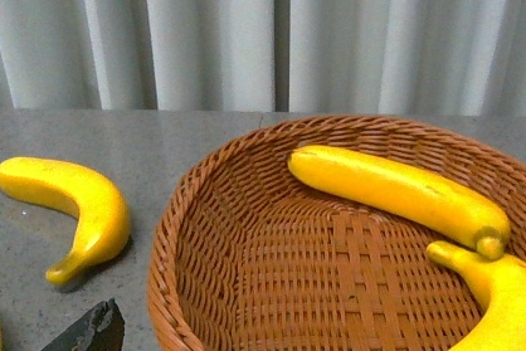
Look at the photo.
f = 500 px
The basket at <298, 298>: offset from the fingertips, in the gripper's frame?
Right: 0.010 m, down: 0.148 m and forward: 0.174 m

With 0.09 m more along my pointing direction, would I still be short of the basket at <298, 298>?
Yes

